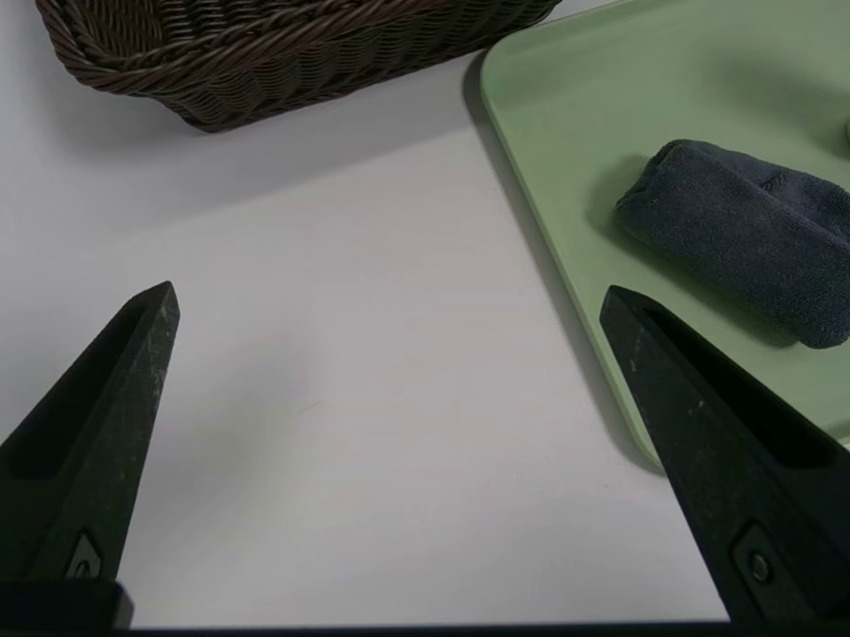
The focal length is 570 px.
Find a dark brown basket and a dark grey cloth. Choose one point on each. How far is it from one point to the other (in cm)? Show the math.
Dark brown basket: pixel (235, 60), depth ≈ 24.1 cm
Dark grey cloth: pixel (767, 231), depth ≈ 25.7 cm
Offset across the image ≈ 24.8 cm
Depth offset = 25.7 - 24.1 = 1.6 cm
Straight-line distance = √(offset across the image² + depth offset²) = √(24.8² + 1.6²) = 24.9 cm
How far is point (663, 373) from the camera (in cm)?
10.1
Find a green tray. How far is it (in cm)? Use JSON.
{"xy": [743, 73], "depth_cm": 33.5}
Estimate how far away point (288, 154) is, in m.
0.34
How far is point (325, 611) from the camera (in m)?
0.27
